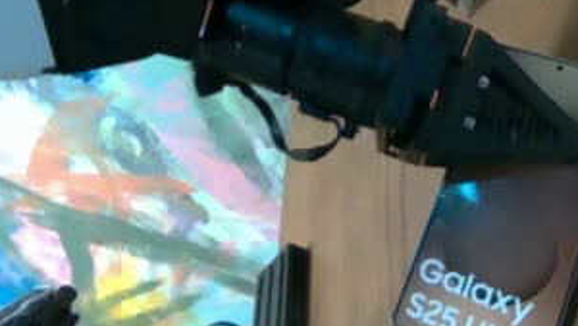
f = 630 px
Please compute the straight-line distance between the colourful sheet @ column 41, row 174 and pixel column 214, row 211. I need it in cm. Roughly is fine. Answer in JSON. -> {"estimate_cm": 29}
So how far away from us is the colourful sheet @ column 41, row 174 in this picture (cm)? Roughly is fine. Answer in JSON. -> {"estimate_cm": 111}
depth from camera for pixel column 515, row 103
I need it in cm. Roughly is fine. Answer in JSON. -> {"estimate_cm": 30}
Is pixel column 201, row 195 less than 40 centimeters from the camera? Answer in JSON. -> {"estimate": false}
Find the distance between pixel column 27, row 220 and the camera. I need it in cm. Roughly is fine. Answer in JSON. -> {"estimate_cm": 120}
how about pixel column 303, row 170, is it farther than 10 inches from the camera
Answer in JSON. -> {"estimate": true}
